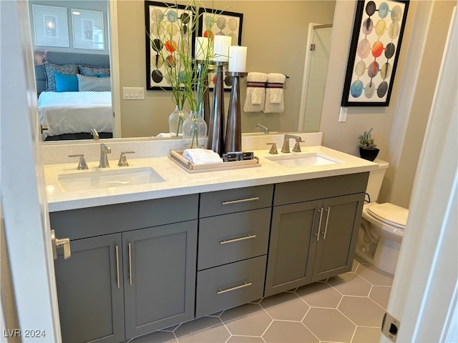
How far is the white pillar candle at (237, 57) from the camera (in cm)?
193.6
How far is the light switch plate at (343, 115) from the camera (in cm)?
273.6
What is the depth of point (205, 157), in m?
1.902
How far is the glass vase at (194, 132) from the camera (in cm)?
210.9
